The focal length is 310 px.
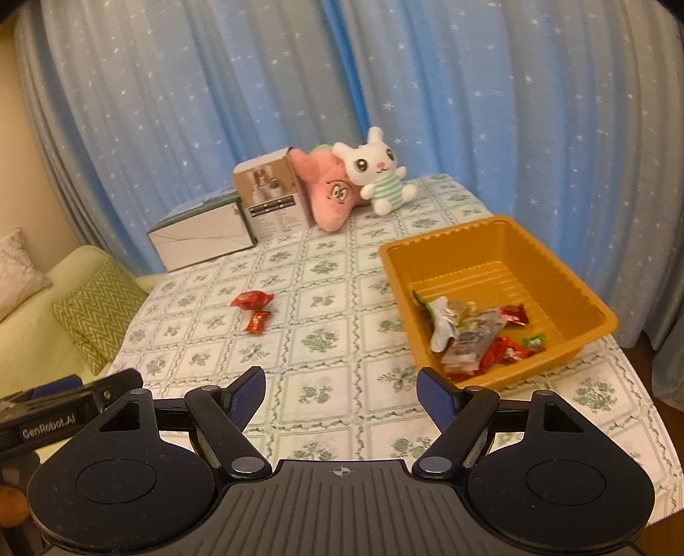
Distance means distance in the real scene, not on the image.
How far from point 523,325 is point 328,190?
50.3 centimetres

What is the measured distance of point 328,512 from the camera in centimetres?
4.5

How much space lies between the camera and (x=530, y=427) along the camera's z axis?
6.4 centimetres

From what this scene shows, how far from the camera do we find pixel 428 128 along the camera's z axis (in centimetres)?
76.5

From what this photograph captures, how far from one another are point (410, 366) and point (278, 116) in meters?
0.849

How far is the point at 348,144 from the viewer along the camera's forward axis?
80.9cm

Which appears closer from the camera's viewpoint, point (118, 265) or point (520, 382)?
point (520, 382)

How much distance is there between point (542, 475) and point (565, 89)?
1006mm

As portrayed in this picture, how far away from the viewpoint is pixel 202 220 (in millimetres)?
703

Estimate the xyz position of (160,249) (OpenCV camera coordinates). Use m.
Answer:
(-0.474, -0.123, 0.741)

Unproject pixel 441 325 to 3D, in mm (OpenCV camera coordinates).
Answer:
(118, 34, 363)

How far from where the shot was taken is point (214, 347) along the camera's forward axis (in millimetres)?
489

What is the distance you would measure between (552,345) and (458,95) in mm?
737

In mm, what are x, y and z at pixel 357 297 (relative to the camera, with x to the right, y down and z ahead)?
(26, 2, 492)

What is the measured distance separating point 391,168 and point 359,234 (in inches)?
6.59

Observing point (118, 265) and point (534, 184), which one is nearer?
point (534, 184)

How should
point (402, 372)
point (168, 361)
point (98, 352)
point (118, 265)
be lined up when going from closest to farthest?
point (402, 372), point (168, 361), point (98, 352), point (118, 265)

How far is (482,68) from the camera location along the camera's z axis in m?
0.641

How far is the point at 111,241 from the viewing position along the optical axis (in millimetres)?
1305

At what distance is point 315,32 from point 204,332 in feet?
2.502

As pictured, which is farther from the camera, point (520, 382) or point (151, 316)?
point (151, 316)

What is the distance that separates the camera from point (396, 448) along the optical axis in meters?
0.288

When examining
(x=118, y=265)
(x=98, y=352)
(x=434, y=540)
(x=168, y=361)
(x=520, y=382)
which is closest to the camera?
(x=434, y=540)
